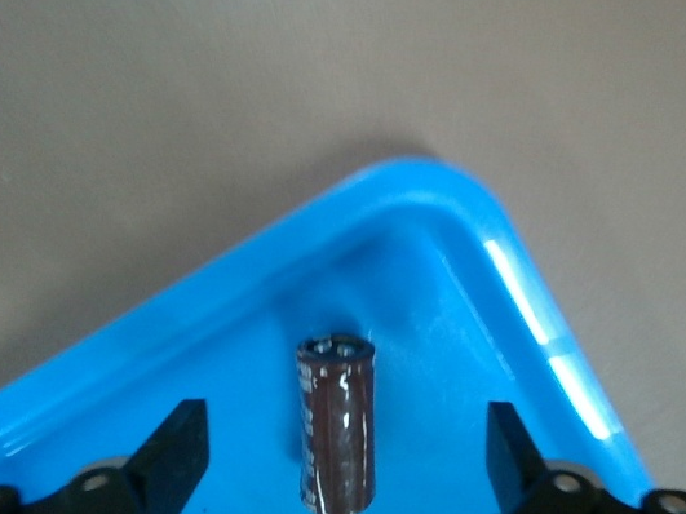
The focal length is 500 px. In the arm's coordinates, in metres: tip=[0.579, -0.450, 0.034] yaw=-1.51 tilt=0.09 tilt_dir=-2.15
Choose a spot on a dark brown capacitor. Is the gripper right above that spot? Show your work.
Dark brown capacitor: at (336, 364)
Where the gripper would land: (347, 415)
Error right in the image ≈ -0.004 m
Error up in the image ≈ 0.018 m
Image right, in the arm's axes = (cos(yaw), sin(yaw)) = (cos(-1.51), sin(-1.51)) = (0.061, -0.998)
Image up, in the arm's axes = (-sin(yaw), cos(yaw)) = (0.998, 0.061)
Move = error right · image right + error up · image up = -0.004 · (0.061, -0.998) + 0.018 · (0.998, 0.061) = (0.018, 0.005) m
New position = tip + move = (0.579, -0.450) + (0.018, 0.005) = (0.597, -0.445) m
Distance to move = √(0.018² + 0.005²) = 0.019 m
Lined up (within 0.02 m)? 0.019 < 0.02, so yes
